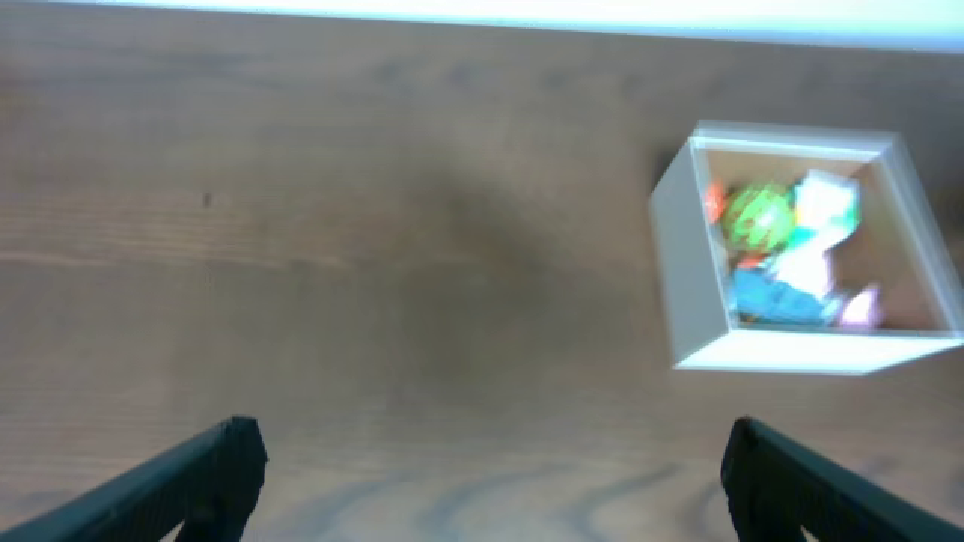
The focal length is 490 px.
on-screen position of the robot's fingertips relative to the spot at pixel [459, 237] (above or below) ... below
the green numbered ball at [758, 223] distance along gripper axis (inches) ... 14.0
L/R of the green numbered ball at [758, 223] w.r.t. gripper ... right
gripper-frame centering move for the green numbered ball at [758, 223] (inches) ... right 9.9, down 3.4
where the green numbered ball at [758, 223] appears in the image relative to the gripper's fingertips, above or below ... above
